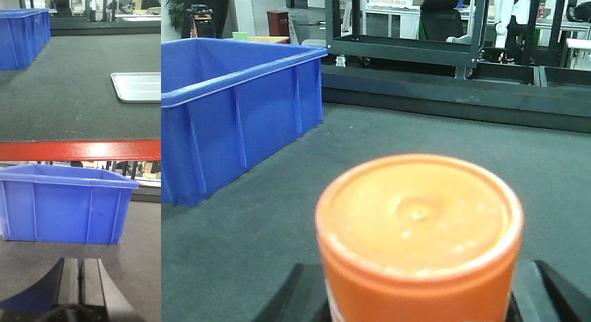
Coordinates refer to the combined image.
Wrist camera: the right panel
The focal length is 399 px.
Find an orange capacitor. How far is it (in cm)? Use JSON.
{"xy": [417, 258], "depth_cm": 7.3}
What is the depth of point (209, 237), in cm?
52.9
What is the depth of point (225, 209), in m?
0.59
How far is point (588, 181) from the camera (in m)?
0.73
